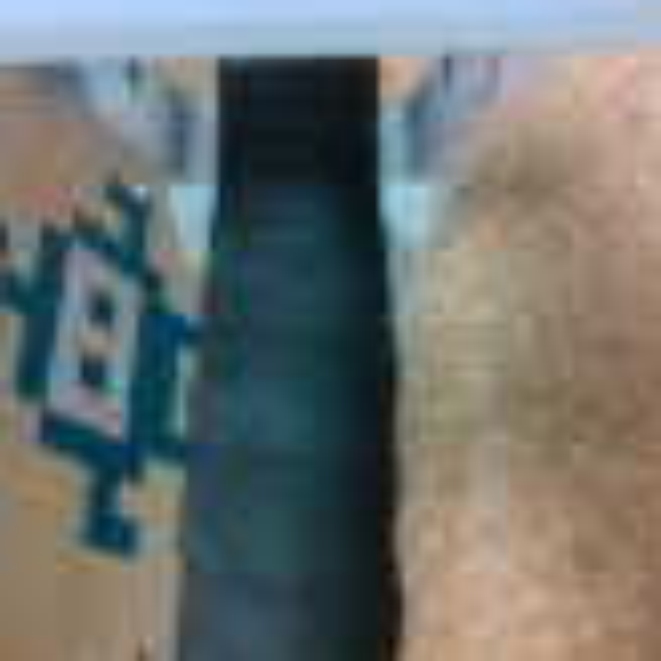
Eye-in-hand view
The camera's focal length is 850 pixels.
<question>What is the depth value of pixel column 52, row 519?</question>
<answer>around 16.1 centimetres</answer>
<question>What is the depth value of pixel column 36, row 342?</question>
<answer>around 16.5 centimetres</answer>
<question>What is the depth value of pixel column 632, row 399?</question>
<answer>around 24.3 centimetres</answer>
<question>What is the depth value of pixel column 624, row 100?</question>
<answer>around 28.6 centimetres</answer>
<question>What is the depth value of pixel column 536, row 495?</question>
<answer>around 24.5 centimetres</answer>
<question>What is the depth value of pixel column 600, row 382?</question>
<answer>around 25.0 centimetres</answer>
